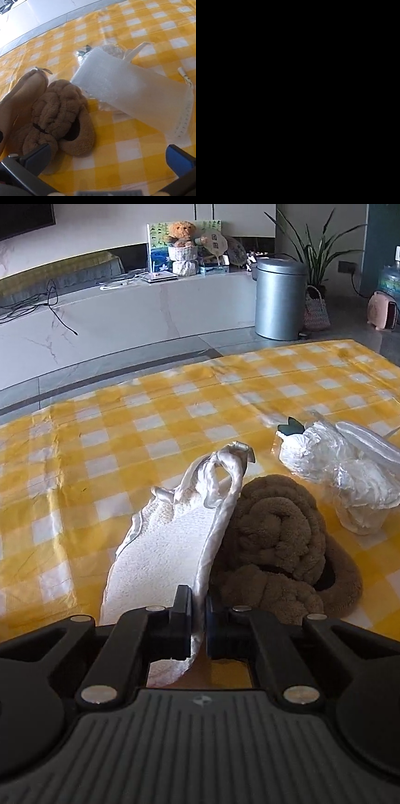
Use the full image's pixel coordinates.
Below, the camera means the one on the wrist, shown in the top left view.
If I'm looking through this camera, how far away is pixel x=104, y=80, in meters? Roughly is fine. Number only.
0.18
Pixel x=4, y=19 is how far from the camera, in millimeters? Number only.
1397
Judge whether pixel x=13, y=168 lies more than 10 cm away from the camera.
nope
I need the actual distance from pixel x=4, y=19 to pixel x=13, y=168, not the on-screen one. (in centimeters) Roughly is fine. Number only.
176
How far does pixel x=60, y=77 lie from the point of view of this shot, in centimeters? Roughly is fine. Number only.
32
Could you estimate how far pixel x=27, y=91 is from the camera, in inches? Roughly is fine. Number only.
9
